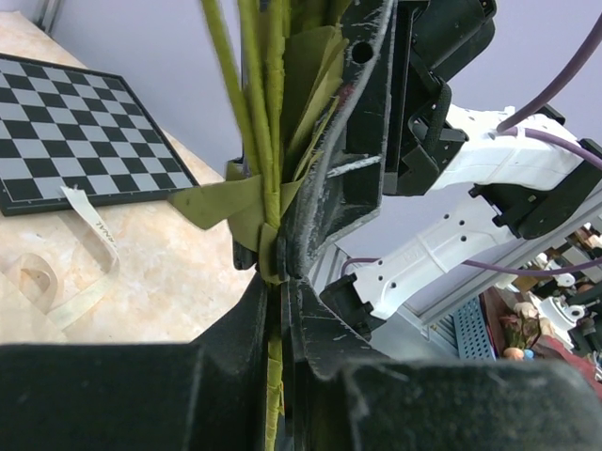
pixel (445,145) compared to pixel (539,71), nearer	pixel (445,145)
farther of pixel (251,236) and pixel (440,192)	pixel (440,192)
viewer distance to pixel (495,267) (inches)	30.6
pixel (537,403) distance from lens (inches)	1.3
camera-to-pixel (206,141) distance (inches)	33.5
